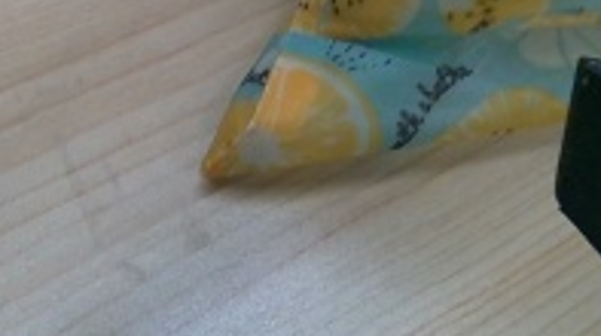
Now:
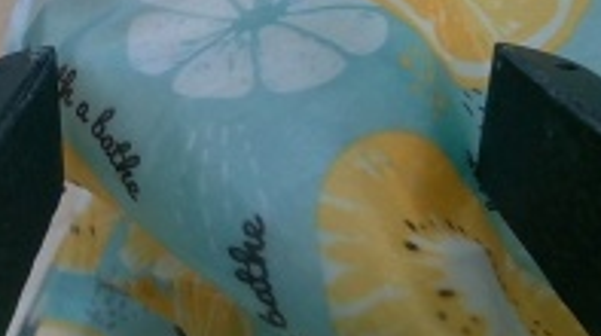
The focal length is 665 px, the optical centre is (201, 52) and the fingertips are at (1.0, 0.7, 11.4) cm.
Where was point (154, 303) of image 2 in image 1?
[398, 58]
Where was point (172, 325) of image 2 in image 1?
[414, 81]
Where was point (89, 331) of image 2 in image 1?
[330, 67]
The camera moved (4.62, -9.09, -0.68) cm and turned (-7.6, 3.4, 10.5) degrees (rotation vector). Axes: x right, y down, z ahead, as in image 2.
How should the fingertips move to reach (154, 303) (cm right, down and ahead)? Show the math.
Match in image 1: (398, 58)
Lens distortion: small
With the camera's turn undone = (398, 58) rotated by (7.6, -3.4, -10.5) degrees = (348, -62)
Shift in y = -62 - 303 = -365 px
Pixels from centre = -62 - 52 = -114 px
Depth = (focal length * move down - pixels from centre * move ahead) / shift = (665 * (-9.09) - (-114) * (-0.68)) / (-365) = (-6044.85 - 77.52) / (-365) = -6122.37 / (-365) = 16.8 cm
Right of the camera = (x - centre x) * depth / focal length = (154 - 201) * 16.8 / 665 = -1.2 cm
Down from the camera = (y - centre y) * depth / focal length = (303 - 52) * 16.8 / 665 = 6.3 cm
Offset = (right, down, depth) - fingertips = (-1.2, 6.3, 16.8) - (1.0, 0.7, 11.4) = (-2.2, 5.6, 5.4) cm
If I closed now, would that point be between the fingertips? no
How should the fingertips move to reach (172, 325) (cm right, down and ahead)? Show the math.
Match in image 1: (414, 81)
Lens distortion: small
With the camera's turn undone = (414, 81) rotated by (7.6, -3.4, -10.5) degrees = (366, -42)
Shift in y = -42 - 325 = -367 px
Pixels from centre = -42 - 52 = -94 px
Depth = (focal length * move down - pixels from centre * move ahead) / shift = (665 * (-9.09) - (-94) * (-0.68)) / (-367) = (-6044.85 - 63.92) / (-367) = -6108.77 / (-367) = 16.6 cm
Right of the camera = (x - centre x) * depth / focal length = (172 - 201) * 16.6 / 665 = -0.7 cm
Down from the camera = (y - centre y) * depth / focal length = (325 - 52) * 16.6 / 665 = 6.8 cm
Offset = (right, down, depth) - fingertips = (-0.7, 6.8, 16.6) - (1.0, 0.7, 11.4) = (-1.7, 6.1, 5.2) cm
If I closed now, would that point be between the fingertips? no
